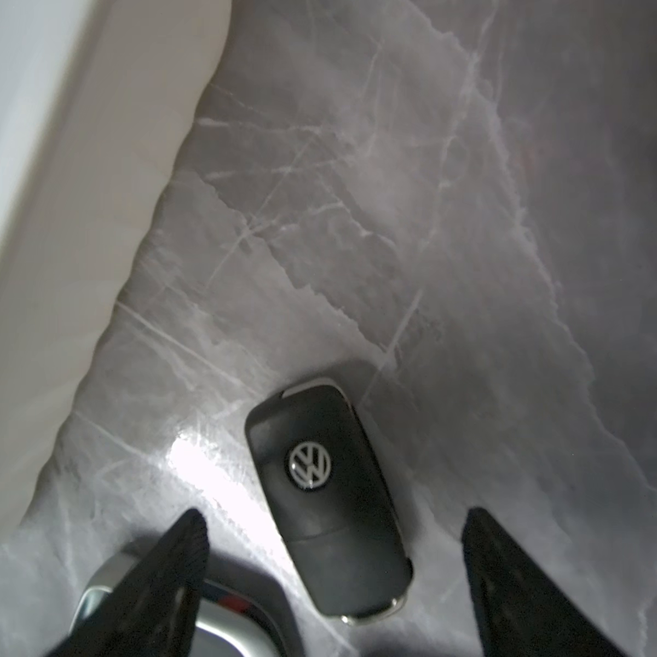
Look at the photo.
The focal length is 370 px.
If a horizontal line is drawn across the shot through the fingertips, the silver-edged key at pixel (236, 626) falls below it.
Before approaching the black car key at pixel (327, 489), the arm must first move 0.002 m to the right and 0.003 m up.
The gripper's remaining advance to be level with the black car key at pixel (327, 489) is 0.010 m.
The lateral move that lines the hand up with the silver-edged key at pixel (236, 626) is 0.027 m to the left.
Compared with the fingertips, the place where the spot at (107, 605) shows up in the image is lower.
